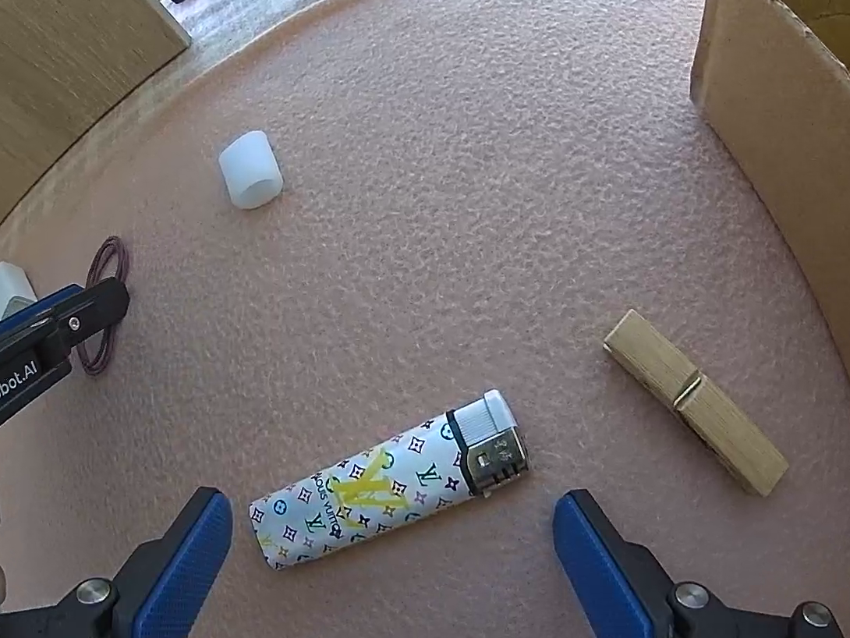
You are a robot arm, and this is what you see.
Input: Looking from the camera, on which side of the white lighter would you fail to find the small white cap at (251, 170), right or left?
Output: right
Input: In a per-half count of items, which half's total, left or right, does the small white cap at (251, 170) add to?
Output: left
